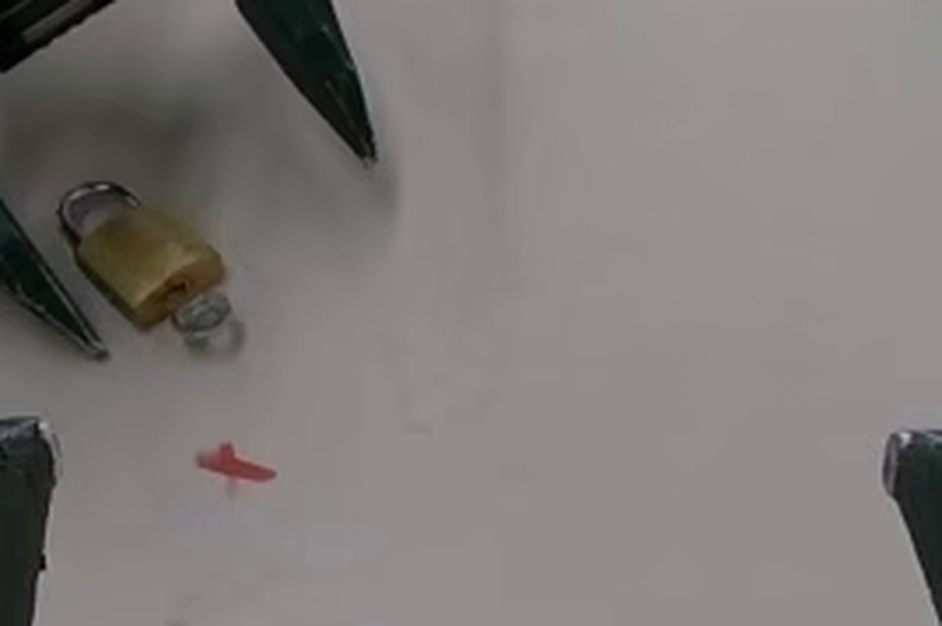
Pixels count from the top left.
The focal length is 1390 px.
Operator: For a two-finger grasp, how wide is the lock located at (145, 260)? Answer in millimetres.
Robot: approx. 23 millimetres
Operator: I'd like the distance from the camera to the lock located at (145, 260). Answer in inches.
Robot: approx. 10.9 inches
